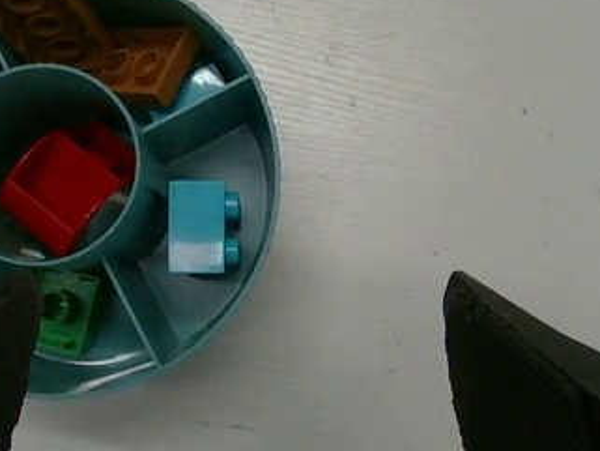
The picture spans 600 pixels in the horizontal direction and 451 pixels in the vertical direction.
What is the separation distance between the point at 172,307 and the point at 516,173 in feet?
0.564

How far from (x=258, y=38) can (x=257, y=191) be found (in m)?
0.079

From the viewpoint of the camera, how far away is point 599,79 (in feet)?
1.167

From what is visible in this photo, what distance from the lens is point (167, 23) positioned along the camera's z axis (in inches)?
10.83

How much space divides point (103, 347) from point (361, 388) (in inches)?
4.64

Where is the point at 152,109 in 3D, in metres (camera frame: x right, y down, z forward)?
(-0.056, -0.044, 0.276)

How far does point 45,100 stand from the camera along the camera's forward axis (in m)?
0.241

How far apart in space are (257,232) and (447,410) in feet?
0.395

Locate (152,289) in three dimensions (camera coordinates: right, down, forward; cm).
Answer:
(-6.2, 2.7, 30.7)

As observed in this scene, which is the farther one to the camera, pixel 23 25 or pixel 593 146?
pixel 593 146

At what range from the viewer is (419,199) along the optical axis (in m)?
0.346

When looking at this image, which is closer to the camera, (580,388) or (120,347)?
(580,388)

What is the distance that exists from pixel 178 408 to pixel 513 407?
0.809ft

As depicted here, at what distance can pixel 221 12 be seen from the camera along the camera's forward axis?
348 millimetres

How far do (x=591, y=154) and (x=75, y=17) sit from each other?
242 mm

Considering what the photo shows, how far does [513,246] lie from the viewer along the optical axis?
0.347 m

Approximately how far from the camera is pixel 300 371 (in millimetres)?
337

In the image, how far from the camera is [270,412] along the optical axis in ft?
1.099

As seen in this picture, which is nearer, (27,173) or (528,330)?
(528,330)

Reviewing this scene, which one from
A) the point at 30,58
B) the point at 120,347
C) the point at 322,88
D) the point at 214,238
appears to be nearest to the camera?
the point at 214,238

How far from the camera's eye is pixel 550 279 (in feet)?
1.137

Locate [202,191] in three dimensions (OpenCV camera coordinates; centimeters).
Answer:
(-3.3, -1.2, 24.8)

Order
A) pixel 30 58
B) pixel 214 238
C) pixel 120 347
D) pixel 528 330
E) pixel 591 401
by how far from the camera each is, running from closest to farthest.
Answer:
pixel 591 401 → pixel 528 330 → pixel 214 238 → pixel 30 58 → pixel 120 347
